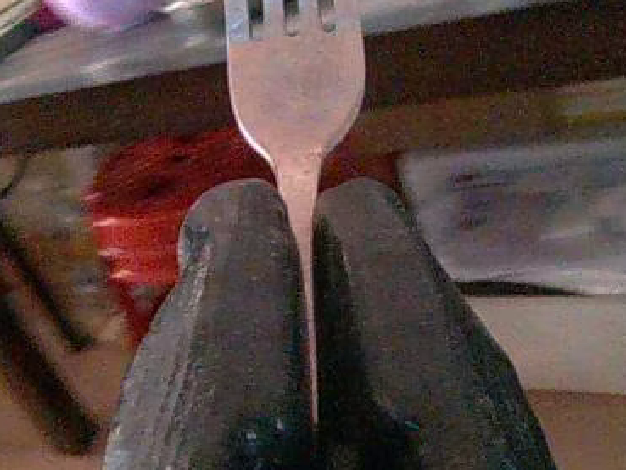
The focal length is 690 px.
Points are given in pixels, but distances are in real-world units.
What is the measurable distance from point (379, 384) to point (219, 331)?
15mm

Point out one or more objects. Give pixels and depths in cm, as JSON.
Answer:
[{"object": "silver fork", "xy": [285, 50], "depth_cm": 11.6}]

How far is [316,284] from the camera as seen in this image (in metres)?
0.085

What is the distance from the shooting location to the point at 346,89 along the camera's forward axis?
11.0 cm

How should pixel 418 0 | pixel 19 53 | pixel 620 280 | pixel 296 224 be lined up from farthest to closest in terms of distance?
pixel 620 280
pixel 19 53
pixel 418 0
pixel 296 224

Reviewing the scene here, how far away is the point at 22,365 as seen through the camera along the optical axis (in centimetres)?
103.2

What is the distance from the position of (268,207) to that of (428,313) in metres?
0.027

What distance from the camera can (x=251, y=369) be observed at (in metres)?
0.062

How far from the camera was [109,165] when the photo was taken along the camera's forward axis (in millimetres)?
999

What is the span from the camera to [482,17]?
451mm

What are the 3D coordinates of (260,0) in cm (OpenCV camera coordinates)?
(-1.0, -4.3, 12.5)

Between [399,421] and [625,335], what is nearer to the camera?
[399,421]

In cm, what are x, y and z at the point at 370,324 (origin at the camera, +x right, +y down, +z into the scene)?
(0.5, 0.9, 6.8)

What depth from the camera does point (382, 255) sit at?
0.077m

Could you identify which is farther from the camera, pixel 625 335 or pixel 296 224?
pixel 625 335

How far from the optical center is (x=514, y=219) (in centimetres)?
97.7

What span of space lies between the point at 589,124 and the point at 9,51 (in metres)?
0.787
